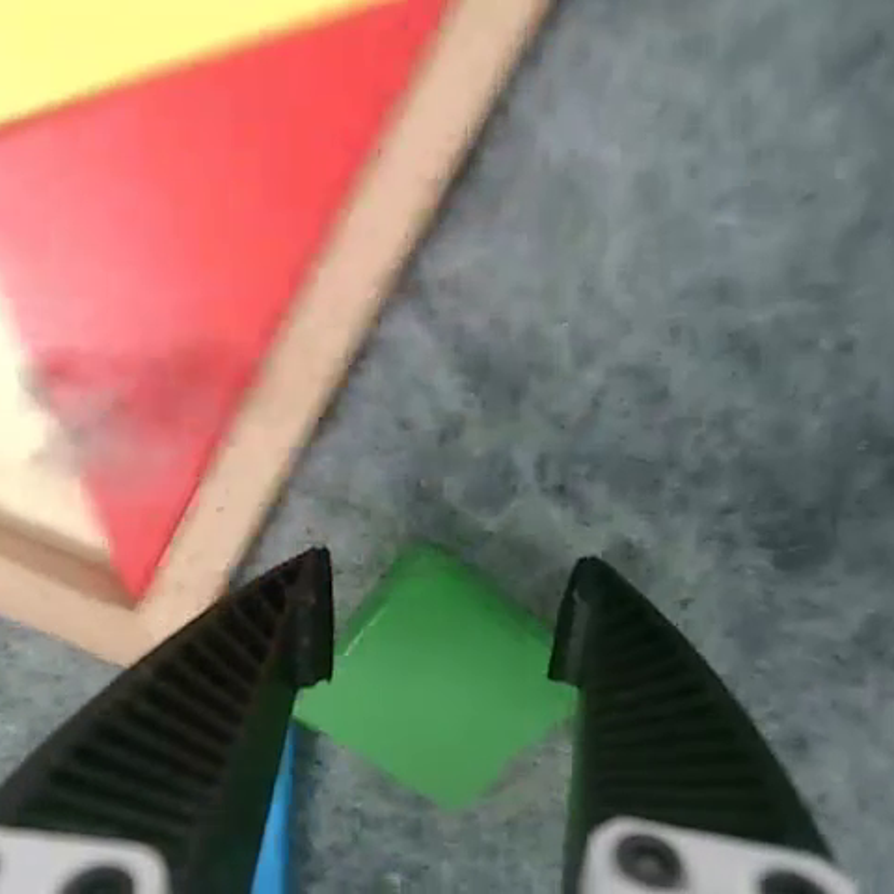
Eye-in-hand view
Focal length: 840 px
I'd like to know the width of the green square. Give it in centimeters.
3.6
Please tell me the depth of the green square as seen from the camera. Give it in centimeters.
13.6
